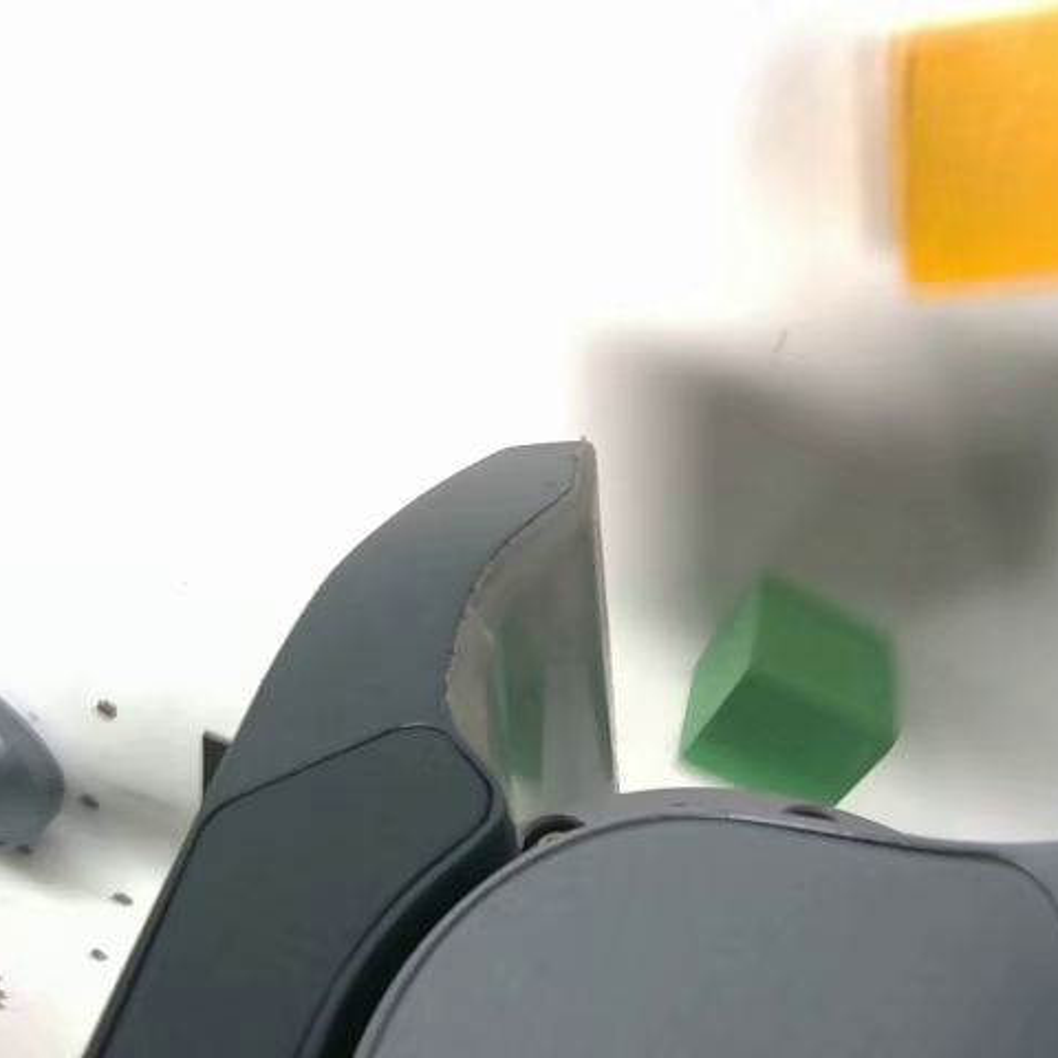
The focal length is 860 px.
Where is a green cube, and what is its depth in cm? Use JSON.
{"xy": [792, 691], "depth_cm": 20.2}
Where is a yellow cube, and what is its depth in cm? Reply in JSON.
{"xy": [1045, 144], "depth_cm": 13.2}
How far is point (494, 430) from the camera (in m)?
0.227
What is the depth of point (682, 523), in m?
0.229
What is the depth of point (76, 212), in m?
0.221
